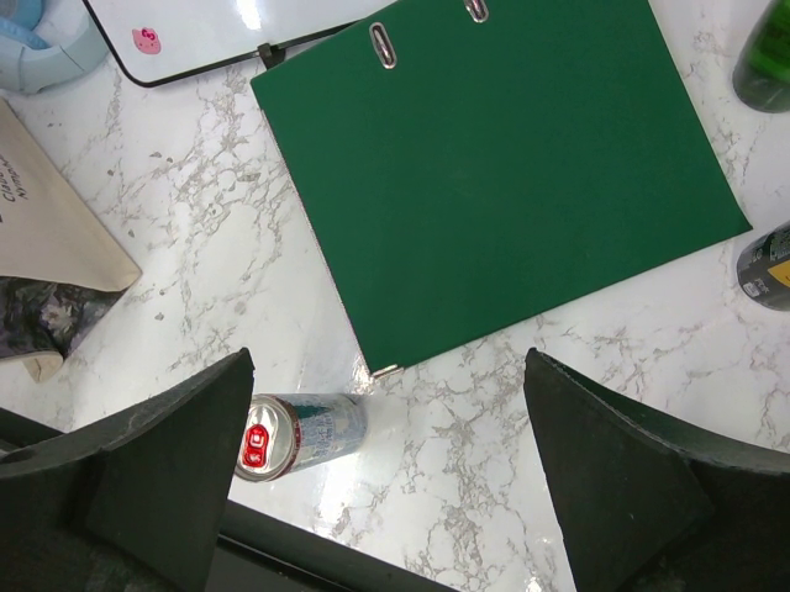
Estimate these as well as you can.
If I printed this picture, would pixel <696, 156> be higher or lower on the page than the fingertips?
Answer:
higher
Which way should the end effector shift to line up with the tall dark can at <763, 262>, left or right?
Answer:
right
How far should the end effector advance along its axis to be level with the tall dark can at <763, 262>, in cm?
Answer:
13.8 cm
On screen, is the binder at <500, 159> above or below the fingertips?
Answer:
above
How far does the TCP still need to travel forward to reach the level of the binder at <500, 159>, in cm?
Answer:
25.2 cm
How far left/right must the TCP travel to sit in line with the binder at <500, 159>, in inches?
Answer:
3.5 in right
